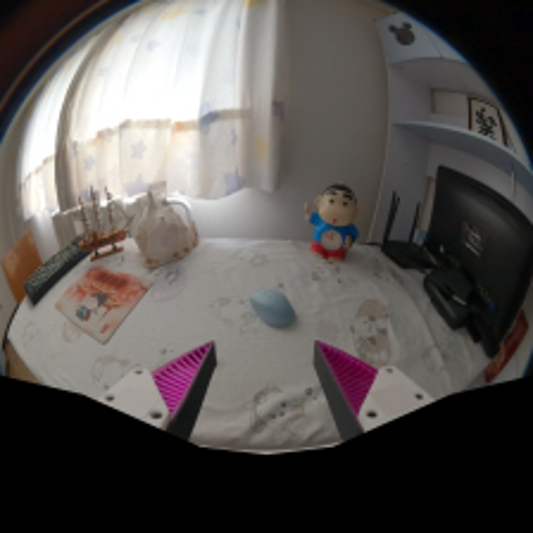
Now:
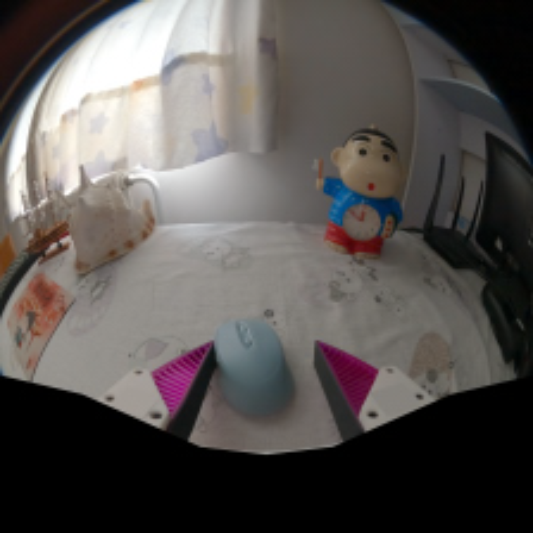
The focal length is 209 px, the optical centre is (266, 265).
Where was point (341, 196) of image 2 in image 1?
[319, 225]
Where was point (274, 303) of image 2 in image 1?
[283, 281]
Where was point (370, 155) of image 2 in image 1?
[335, 203]
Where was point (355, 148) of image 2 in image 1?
[328, 199]
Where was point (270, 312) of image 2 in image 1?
[281, 284]
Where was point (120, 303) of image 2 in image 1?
[194, 282]
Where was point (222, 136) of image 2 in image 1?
[241, 175]
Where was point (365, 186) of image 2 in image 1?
[331, 220]
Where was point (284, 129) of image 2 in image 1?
[285, 172]
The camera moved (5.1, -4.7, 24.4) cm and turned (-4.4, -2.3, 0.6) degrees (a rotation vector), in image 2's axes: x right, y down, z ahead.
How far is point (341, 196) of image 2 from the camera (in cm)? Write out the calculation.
Same point in image 1: (319, 225)
Lens distortion: too large to triangulate
Estimated depth ~ 31.2 cm
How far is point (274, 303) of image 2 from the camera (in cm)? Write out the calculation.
Same point in image 1: (283, 281)
Lens distortion: small
Without the rotation = (283, 281) rotated by (4.4, 2.3, -0.6) degrees = (292, 265)
Shift in y = 265 - 303 = -38 px
Pixels from centre = 265 - 265 = 0 px
Depth = (focal length * move down - pixels from centre * move ahead) / shift = (209 * (-4.7) - 0 * 24.4) / (-38) = (-982.3 - 0) / (-38) = -982.3 / (-38) = 25.8 cm
